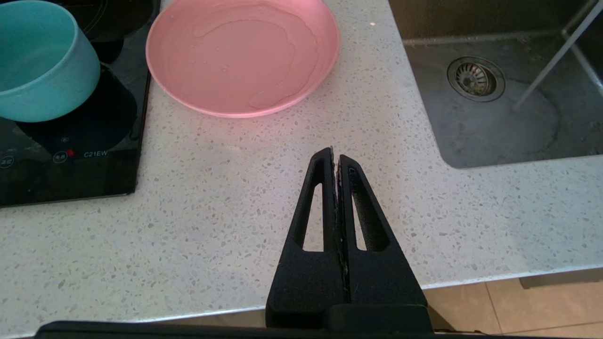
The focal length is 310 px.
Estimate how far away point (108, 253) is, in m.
0.259
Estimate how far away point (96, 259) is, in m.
0.256
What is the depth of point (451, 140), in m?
0.569
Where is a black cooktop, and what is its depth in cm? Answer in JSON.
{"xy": [71, 155], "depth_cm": 29.1}
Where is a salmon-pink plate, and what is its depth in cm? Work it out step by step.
Pixel: (242, 54)
Edge pixels: (146, 59), (337, 59)
Span in pixels = 337 - 146 = 191 px
Actual span ≈ 19.6 cm
Depth = focal length * actual span / span in pixels = 310 * 19.6 / 191 = 31.8 cm
